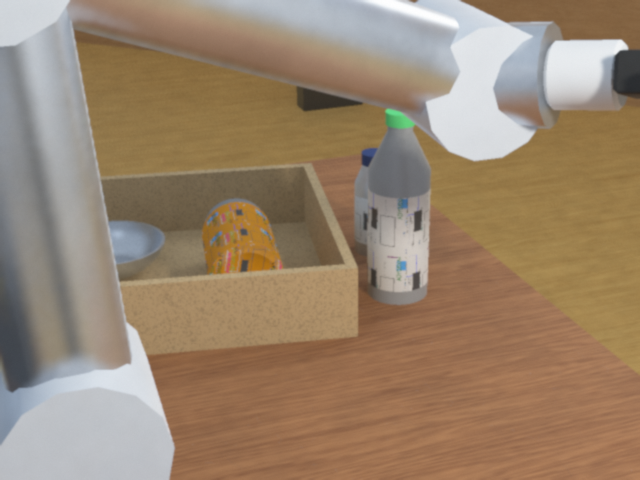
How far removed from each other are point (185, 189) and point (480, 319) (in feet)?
1.309

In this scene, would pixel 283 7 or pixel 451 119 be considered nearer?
pixel 283 7

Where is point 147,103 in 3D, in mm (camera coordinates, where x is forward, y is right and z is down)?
(4095, -646, -511)

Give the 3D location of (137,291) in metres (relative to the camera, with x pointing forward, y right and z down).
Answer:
(1.024, -0.171, 0.048)

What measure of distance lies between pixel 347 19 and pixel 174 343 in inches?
18.33

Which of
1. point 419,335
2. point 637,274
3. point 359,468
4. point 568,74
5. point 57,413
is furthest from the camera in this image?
point 637,274

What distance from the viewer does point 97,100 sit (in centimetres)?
413.8

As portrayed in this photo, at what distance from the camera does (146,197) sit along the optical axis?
4.248 feet

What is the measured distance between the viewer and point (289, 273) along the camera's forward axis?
1041 millimetres

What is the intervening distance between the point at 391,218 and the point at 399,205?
0.054ft

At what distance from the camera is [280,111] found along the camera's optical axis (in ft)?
13.072

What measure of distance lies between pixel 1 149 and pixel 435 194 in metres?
2.712

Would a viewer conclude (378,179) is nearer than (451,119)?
No

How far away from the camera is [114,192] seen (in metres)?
1.286

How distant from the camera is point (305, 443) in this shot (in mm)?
914

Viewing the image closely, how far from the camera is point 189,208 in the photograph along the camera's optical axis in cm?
130.9

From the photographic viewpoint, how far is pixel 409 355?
104.6cm
